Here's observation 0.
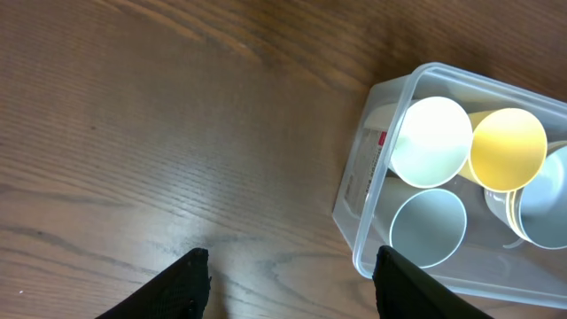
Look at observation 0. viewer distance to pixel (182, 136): 29.4 centimeters
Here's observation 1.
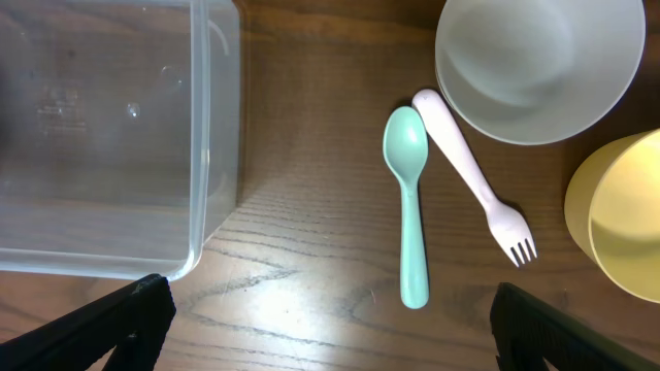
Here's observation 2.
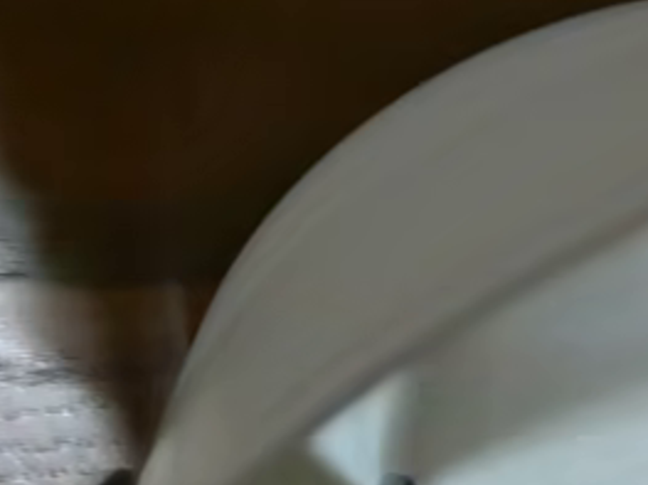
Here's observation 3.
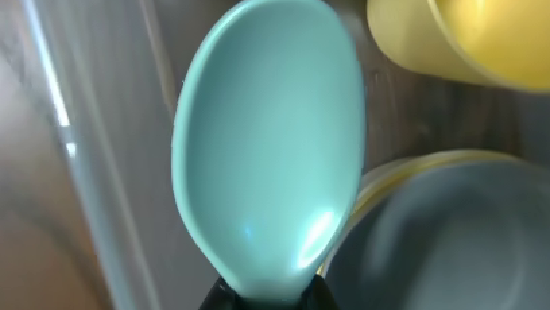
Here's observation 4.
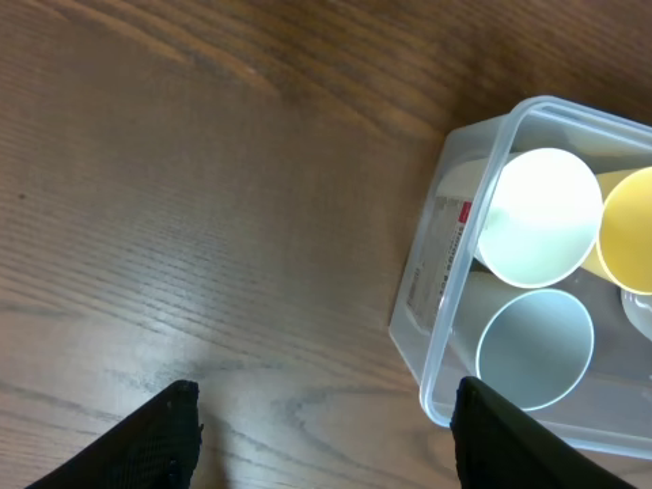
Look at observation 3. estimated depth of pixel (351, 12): 20.1 centimeters
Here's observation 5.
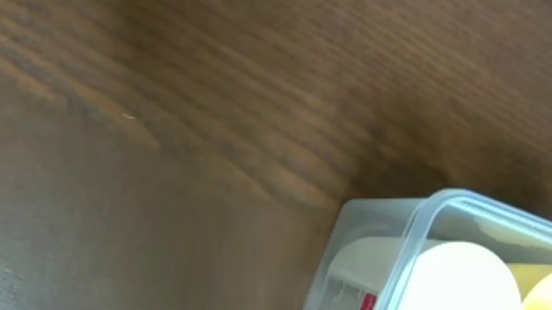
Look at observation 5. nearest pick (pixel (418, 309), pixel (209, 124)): pixel (418, 309)
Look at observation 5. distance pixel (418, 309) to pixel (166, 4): 21.2 centimeters
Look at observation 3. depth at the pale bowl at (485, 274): 19.7 centimeters
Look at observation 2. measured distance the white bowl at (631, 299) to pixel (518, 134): 2.4 centimeters
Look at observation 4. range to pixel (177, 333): 31.1 centimeters
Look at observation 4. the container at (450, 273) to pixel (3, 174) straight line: 27.7 centimeters
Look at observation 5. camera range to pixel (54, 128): 30.1 centimeters
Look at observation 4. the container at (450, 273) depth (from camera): 23.5 centimeters
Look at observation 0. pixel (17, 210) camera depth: 28.2 centimeters
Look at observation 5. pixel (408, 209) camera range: 29.9 centimeters
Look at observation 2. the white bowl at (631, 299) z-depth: 9.0 centimeters
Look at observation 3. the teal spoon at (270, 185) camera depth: 7.8 centimeters
